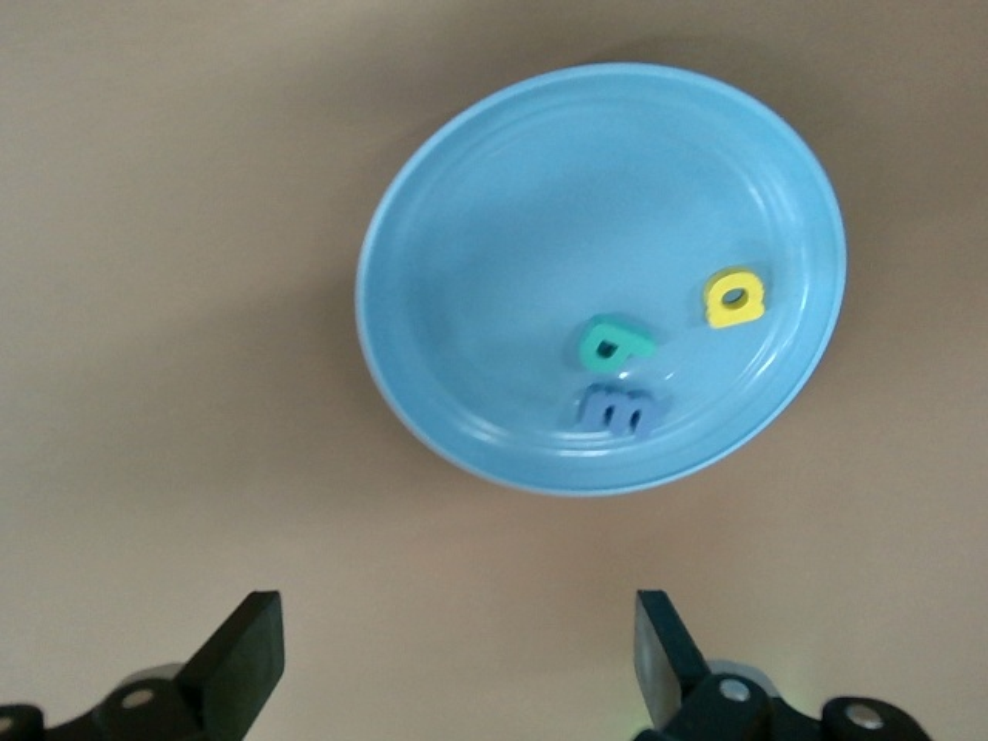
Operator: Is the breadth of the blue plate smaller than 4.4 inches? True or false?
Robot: False.
